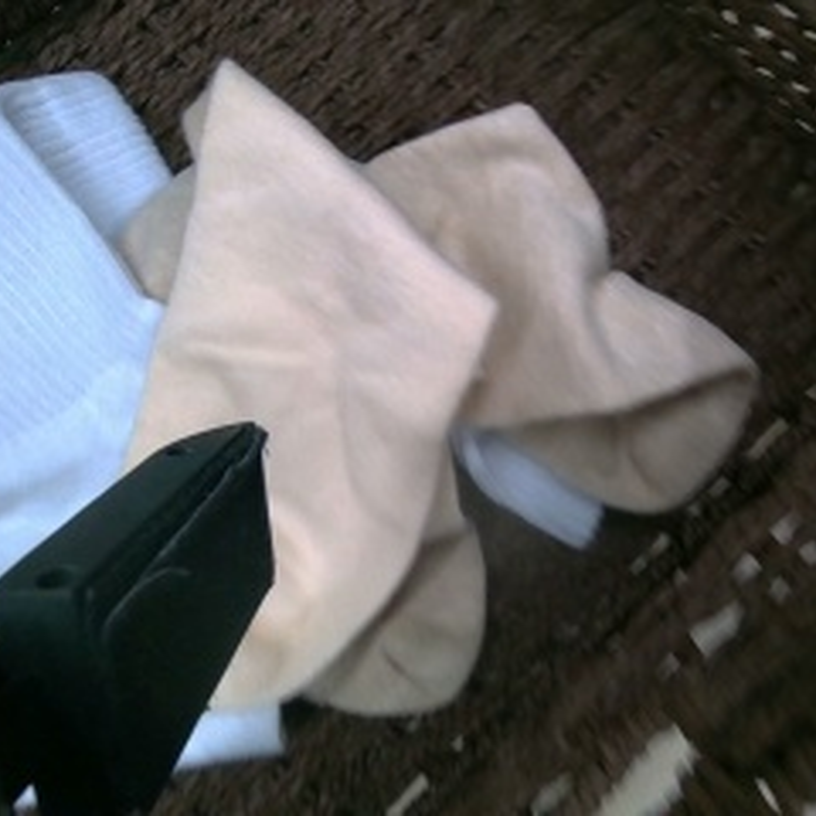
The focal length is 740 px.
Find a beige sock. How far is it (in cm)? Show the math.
Position in the image: (328, 328)
Edge pixels: (294, 691), (314, 134)
Size in pixels = √((314 - 294)² + (691 - 134)²) = 557 px
Physical size ≈ 12.5 cm
Distance from the camera = focal length · physical size / size in pixels = 740 · 12.5 / 557 = 16.6 cm
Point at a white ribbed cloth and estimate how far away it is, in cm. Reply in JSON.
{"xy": [52, 324], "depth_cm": 18.3}
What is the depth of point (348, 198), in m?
0.162
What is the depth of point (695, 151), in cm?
22.6
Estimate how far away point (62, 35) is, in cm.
21.3
